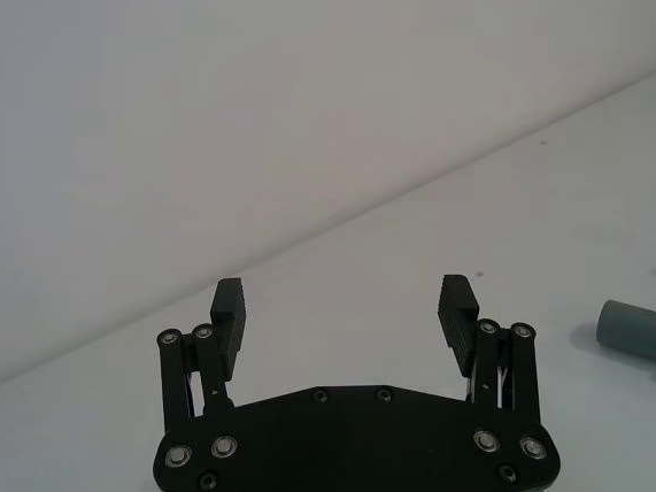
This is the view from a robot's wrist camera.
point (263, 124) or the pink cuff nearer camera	Not in frame
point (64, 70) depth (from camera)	26.9 cm
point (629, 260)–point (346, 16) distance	28.5 cm
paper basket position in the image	No paper basket in this image
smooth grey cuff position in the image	(640, 330)
